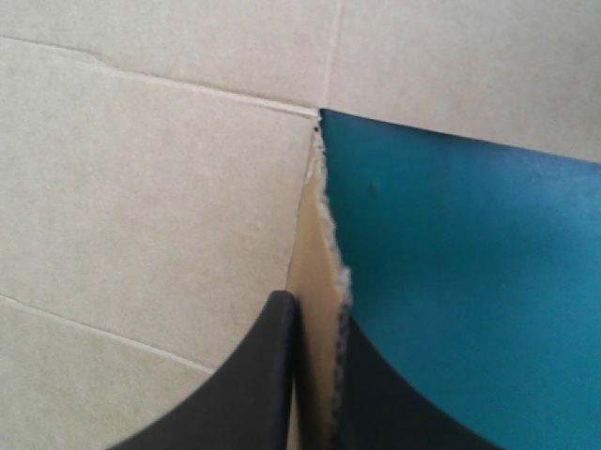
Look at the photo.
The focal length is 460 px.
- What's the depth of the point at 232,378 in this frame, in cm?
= 7.9
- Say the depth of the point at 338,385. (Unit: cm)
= 7.7
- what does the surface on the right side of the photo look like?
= it's a smooth, plain teal surface.
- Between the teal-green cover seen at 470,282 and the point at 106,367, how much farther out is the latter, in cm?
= 5.1
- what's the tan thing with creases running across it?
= it looks like a piece of folded cardboard, probably part of a box.
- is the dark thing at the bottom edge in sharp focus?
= no, it's blurry and its edges are soft.
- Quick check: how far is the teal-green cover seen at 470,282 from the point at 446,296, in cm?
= 0.9
